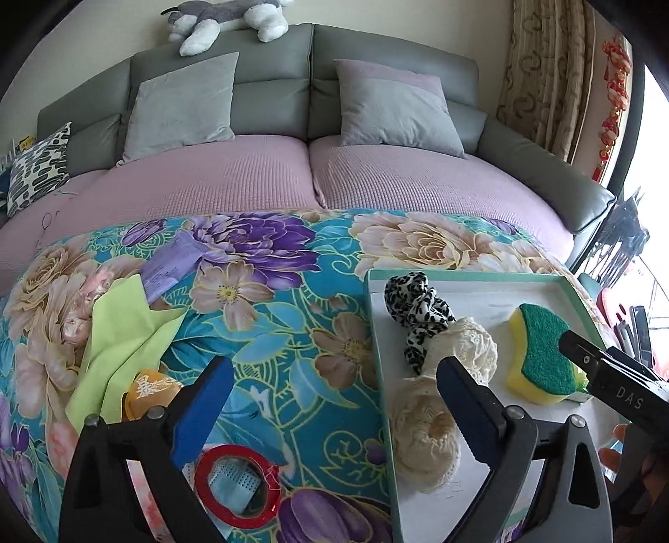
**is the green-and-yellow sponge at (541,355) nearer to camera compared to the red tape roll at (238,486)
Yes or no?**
No

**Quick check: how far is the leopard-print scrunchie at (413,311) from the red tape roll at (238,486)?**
~17.0 cm

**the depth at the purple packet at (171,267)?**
22.7 cm from the camera.

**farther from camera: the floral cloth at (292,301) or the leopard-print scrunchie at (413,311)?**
The floral cloth, by depth.

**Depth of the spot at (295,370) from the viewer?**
Roughly 18.7 cm.

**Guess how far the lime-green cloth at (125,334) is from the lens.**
That's 15.4 cm.

